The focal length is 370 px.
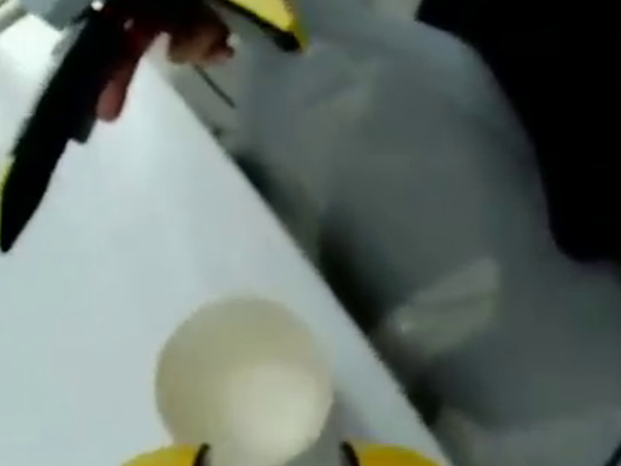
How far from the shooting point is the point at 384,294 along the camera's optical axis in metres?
0.264

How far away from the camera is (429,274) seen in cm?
23.4

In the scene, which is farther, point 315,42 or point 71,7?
point 315,42

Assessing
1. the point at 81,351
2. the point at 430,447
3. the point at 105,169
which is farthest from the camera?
the point at 105,169

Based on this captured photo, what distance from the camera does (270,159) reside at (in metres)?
0.332

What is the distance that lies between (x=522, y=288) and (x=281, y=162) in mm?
224

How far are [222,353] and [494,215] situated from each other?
160 mm

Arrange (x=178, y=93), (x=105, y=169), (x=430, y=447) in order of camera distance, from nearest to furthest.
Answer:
(x=430, y=447) → (x=105, y=169) → (x=178, y=93)

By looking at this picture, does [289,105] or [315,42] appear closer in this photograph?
[315,42]

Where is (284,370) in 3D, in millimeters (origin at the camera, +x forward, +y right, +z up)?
(139, -10, -55)

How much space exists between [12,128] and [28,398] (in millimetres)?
494

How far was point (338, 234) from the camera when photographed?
0.292 m

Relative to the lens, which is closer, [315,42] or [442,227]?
[442,227]

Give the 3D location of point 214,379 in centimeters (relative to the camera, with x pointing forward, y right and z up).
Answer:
(13.8, -3.9, -5.9)

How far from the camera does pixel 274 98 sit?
0.305 meters

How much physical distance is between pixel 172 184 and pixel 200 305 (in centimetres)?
13.4

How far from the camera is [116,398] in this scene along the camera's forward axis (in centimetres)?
22.6

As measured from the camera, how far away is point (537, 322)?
172mm

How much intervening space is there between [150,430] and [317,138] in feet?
0.846

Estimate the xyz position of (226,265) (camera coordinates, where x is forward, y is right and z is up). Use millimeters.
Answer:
(283, -66, -25)

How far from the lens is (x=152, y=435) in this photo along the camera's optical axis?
21.1 cm

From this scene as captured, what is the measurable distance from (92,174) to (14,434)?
28.7cm

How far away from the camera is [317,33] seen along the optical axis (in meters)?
0.251
